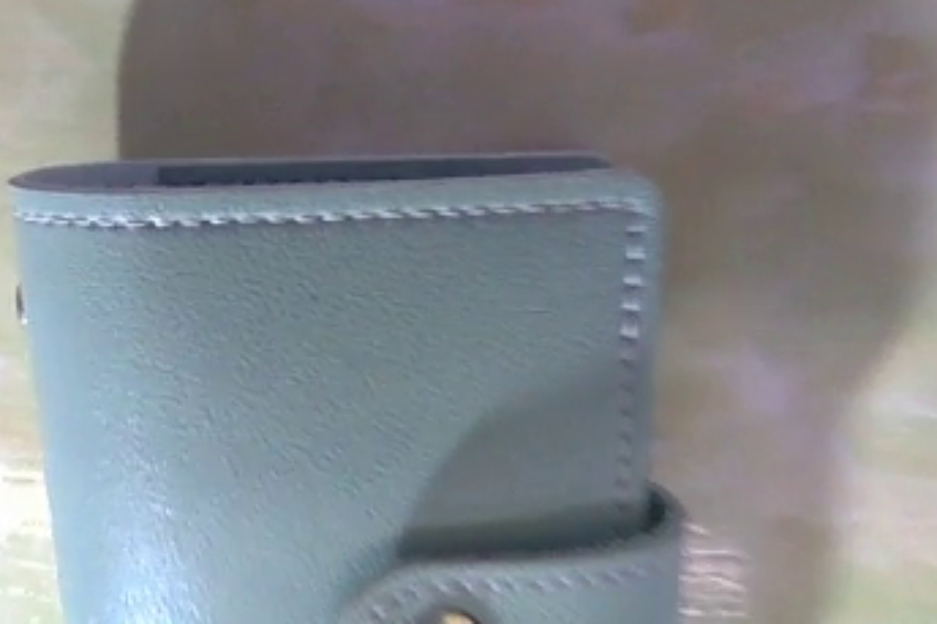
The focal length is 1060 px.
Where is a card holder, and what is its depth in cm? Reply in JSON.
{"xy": [358, 587], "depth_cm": 11.8}
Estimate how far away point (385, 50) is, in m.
0.131
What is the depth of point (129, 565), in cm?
11.8
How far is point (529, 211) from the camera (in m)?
0.112
